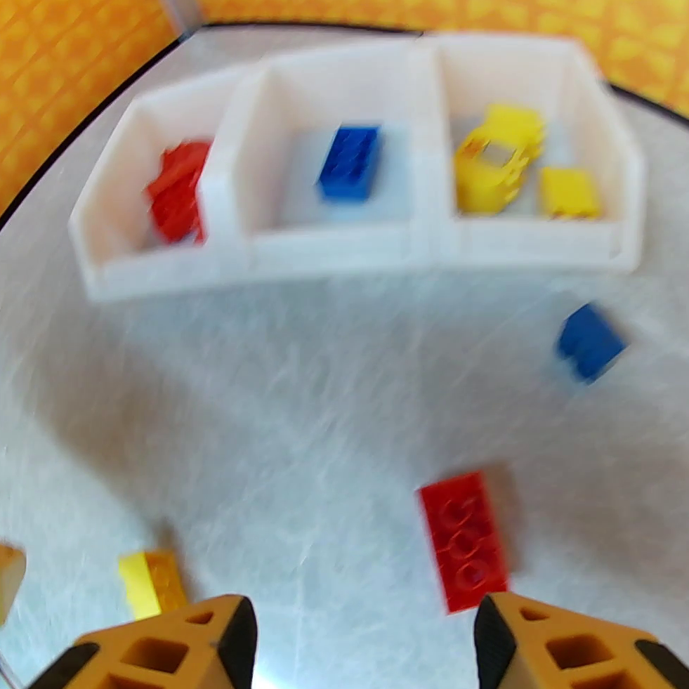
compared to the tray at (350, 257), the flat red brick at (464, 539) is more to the right in this shot.
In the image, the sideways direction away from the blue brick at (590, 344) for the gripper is left.
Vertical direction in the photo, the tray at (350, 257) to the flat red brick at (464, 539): down.
